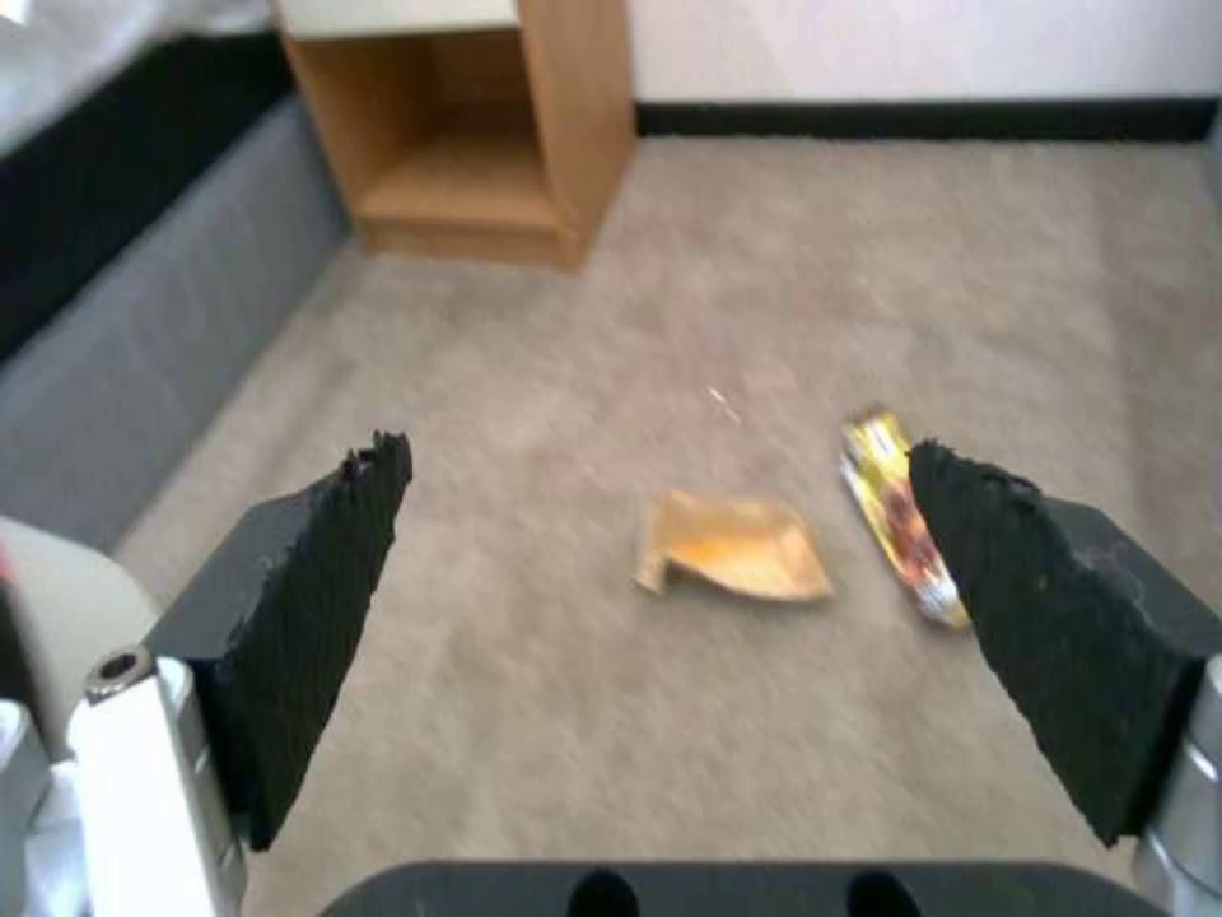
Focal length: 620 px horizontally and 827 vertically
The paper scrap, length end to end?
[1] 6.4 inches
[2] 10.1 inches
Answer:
1
